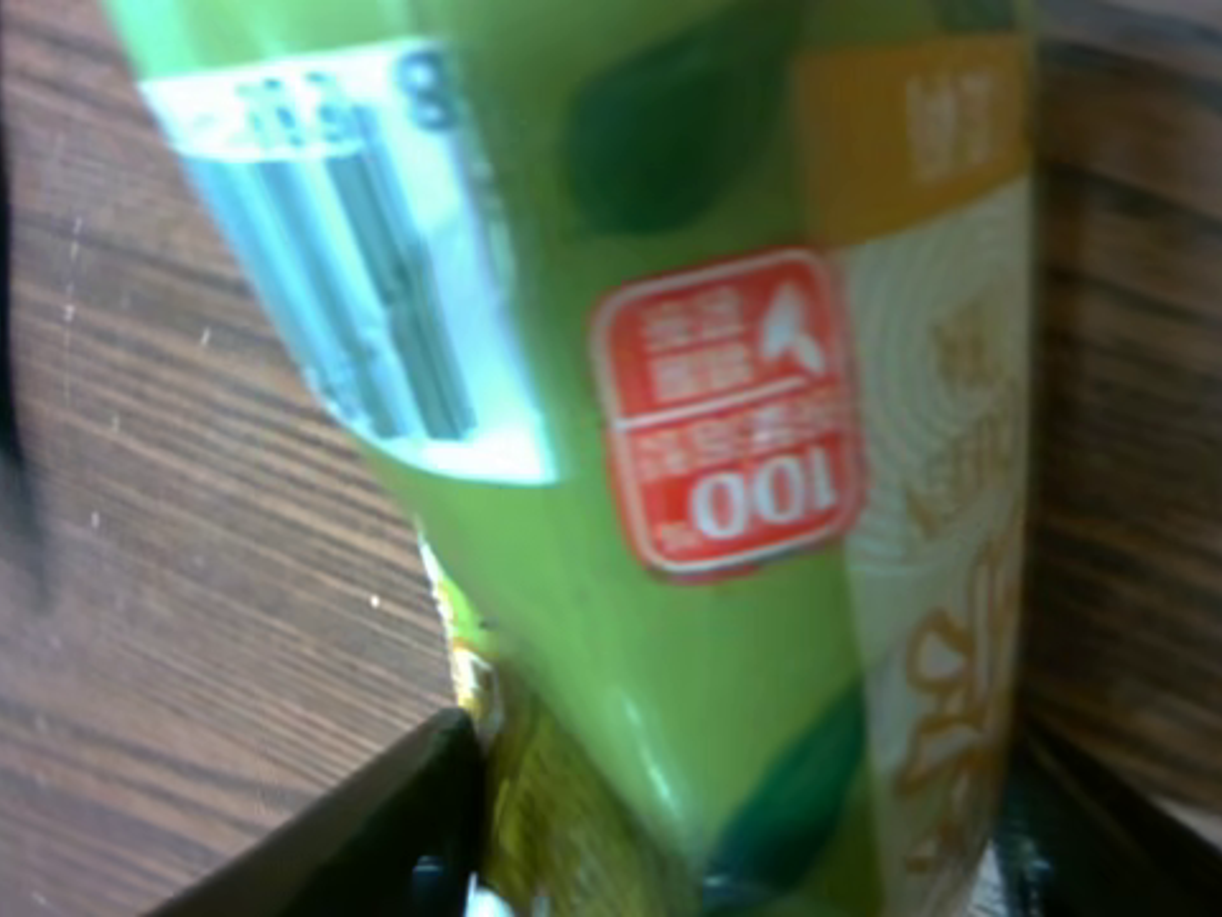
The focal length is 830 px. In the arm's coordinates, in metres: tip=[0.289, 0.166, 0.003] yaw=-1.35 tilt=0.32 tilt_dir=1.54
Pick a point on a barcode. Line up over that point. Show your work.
Barcode: pixel (347, 281)
Going straight down, the gripper lands at: (766, 692)
Gap right in the picture ~ -0.018 m
Gap up in the picture ~ 0.057 m
Picture right, in the arm's axes = (cos(yaw), sin(yaw)) = (cos(-1.35), sin(-1.35)) = (0.219, -0.976)
Picture up, in the arm's axes = (-sin(yaw), cos(yaw)) = (0.976, 0.219)
Move = gap right * picture right + gap up * picture up = -0.018 * (0.219, -0.976) + 0.057 * (0.976, 0.219) = (0.052, 0.030) m
Goal = tip + move = (0.289, 0.166) + (0.052, 0.030) = (0.341, 0.196) m
Distance to move = sqrt(0.052**2 + 0.030**2) = 0.060 m
Lined up before moving (within 0.02 m)? 0.060 >= 0.02, so no
